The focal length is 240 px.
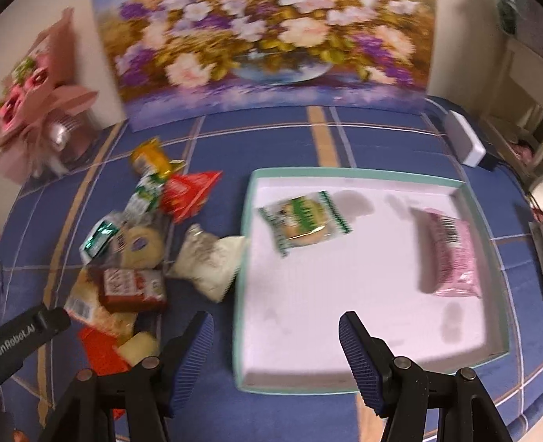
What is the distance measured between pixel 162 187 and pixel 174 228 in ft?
0.170

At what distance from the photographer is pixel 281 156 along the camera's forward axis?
32.8 cm

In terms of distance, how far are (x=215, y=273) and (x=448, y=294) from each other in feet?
0.762

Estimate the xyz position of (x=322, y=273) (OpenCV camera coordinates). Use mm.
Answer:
(50, 51, 230)

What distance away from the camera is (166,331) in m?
0.210

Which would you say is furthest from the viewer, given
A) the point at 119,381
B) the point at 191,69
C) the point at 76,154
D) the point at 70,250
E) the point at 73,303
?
the point at 76,154

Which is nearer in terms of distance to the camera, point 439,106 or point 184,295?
point 184,295

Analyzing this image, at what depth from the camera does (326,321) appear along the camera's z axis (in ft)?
0.667

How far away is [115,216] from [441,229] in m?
0.386

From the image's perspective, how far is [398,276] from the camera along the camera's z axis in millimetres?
220

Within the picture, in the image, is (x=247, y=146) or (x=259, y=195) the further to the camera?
(x=247, y=146)

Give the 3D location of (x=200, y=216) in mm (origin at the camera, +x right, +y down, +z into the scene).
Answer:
(-86, -6, 283)

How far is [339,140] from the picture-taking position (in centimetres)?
34.1

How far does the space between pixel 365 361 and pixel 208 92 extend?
1.455 feet

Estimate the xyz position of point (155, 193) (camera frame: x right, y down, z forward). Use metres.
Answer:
(-0.139, -0.036, 0.265)

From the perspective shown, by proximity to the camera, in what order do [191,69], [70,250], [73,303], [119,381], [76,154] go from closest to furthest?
[119,381], [73,303], [70,250], [191,69], [76,154]

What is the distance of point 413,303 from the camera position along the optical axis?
0.203 meters

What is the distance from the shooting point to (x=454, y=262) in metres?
0.187

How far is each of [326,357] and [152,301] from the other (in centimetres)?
17.2

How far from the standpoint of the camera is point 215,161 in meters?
0.335

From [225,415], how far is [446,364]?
0.224 metres

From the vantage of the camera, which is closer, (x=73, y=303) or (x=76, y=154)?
(x=73, y=303)

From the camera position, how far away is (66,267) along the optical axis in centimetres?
26.1
